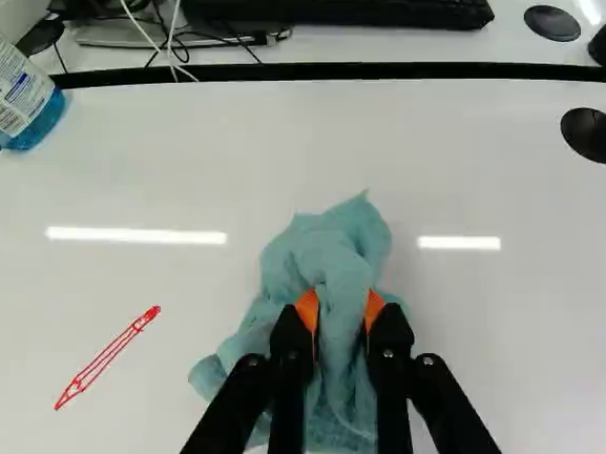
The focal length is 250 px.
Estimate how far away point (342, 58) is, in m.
0.35
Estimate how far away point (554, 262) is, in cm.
25.4
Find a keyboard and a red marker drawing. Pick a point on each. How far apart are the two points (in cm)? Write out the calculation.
Keyboard: pixel (420, 9), depth: about 34.5 cm
Red marker drawing: pixel (96, 367), depth: about 22.6 cm
Offset across the image: about 56.1 cm
Depth offset = 34.5 - 22.6 = 11.9 cm
Distance = sqrt(offset across the image^2 + depth offset^2) = sqrt(56.1^2 + 11.9^2) = 57.3 cm
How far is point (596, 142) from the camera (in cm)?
30.3
